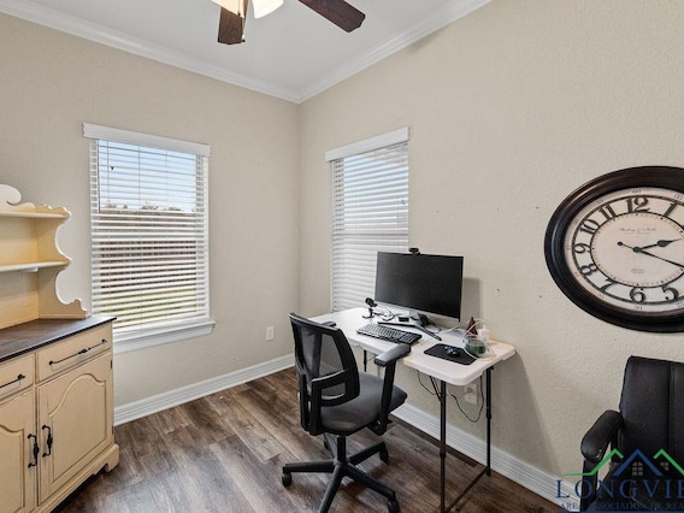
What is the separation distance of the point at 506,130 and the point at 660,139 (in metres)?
0.66

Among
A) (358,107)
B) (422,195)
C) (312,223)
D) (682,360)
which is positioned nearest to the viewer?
(682,360)

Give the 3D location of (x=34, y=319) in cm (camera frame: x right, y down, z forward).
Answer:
(-184, 38, 189)

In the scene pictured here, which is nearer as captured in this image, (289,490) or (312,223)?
(289,490)

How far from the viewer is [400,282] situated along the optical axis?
7.36 feet

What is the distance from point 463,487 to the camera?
1828 millimetres

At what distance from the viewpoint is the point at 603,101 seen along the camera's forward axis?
156 centimetres

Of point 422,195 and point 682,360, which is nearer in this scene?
point 682,360

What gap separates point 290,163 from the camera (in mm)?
3336

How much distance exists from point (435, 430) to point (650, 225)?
1.73 meters

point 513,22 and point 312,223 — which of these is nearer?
point 513,22

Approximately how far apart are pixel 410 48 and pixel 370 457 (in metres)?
2.76

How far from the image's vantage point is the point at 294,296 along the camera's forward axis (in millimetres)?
3440

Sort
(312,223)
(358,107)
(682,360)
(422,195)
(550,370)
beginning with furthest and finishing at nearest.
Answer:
1. (312,223)
2. (358,107)
3. (422,195)
4. (550,370)
5. (682,360)

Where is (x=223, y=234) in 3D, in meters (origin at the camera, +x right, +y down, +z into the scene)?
(-1.07, -0.20, 2.89)

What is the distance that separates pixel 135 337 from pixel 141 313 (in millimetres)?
184

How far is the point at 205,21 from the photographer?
2160 millimetres

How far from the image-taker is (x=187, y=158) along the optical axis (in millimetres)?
2677

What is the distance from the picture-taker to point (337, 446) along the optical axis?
1773 mm

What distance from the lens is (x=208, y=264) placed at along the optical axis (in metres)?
2.81

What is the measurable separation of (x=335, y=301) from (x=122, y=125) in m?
2.23

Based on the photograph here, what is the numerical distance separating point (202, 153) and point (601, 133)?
8.82ft

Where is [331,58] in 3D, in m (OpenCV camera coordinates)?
(-0.09, -1.63, 2.67)
